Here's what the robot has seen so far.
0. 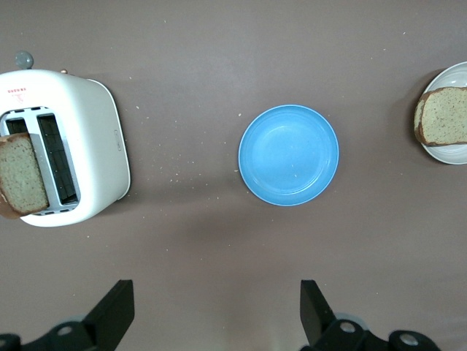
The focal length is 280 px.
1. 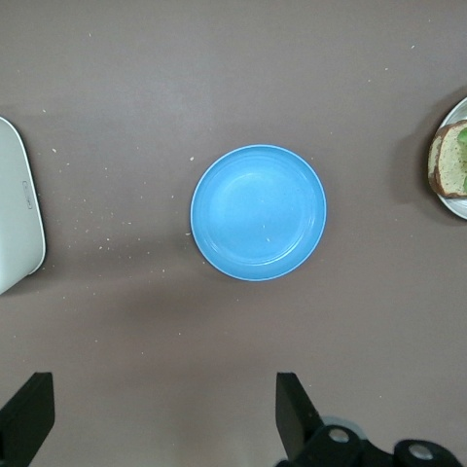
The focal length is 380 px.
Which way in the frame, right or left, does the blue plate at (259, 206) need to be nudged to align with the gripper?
Left.
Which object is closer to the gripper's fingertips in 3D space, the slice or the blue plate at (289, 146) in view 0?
The slice.
